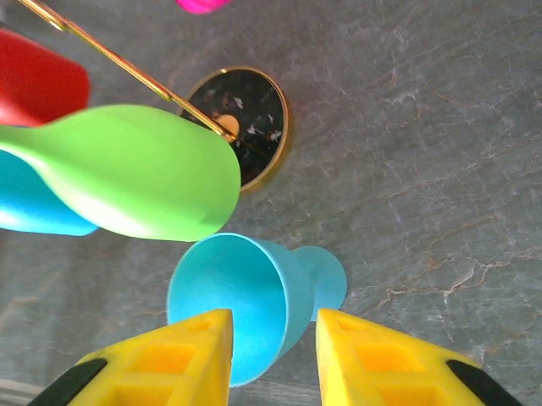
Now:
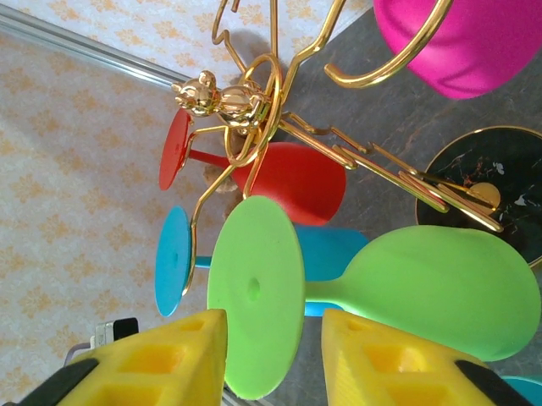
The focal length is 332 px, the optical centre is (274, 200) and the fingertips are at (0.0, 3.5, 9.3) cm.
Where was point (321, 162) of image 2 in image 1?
[57, 64]
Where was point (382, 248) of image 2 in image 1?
[103, 112]
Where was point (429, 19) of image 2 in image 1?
out of view
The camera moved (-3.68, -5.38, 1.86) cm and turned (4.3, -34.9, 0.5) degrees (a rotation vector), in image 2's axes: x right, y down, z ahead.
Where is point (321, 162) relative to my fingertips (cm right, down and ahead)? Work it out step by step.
Match in image 1: (57, 64)
Lens distortion: small
Corrected for the turn = (57, 64) rotated by (-4.3, 34.9, -0.5) degrees = (285, 113)
Disparity in y = 113 - 162 = -49 px
Pixels from centre = 113 - 200 = -87 px
Depth = (focal length * move down - pixels from centre * move ahead) / disparity = (332 * (-5.38) - (-87) * 1.86) / (-49) = (-1786.16 - (-161.82)) / (-49) = -1624.34 / (-49) = 33.1 cm
Right of the camera = (x - centre x) * depth / focal length = (321 - 274) * 33.1 / 332 = 4.7 cm
Down from the camera = (y - centre y) * depth / focal length = (162 - 200) * 33.1 / 332 = -3.8 cm
From the fingertips = (right, down, depth) - fingertips = (4.7, -3.8, 33.1) - (0.0, 3.5, 9.3) = (4.7, -7.3, 23.8) cm
Is that point where the fingertips would close? no
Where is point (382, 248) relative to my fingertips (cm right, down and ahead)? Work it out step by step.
Match in image 1: (103, 112)
Lens distortion: small
Corrected for the turn = (103, 112) rotated by (-4.3, 34.9, -0.5) degrees = (319, 147)
Disparity in y = 147 - 248 = -101 px
Pixels from centre = 147 - 200 = -53 px
Depth = (focal length * move down - pixels from centre * move ahead) / disparity = (332 * (-5.38) - (-53) * 1.86) / (-101) = (-1786.16 - (-98.58)) / (-101) = -1687.58 / (-101) = 16.7 cm
Right of the camera = (x - centre x) * depth / focal length = (382 - 274) * 16.7 / 332 = 5.4 cm
Down from the camera = (y - centre y) * depth / focal length = (248 - 200) * 16.7 / 332 = 2.4 cm
From the fingertips = (right, down, depth) - fingertips = (5.4, 2.4, 16.7) - (0.0, 3.5, 9.3) = (5.4, -1.1, 7.4) cm
Is that point where the fingertips would close? no
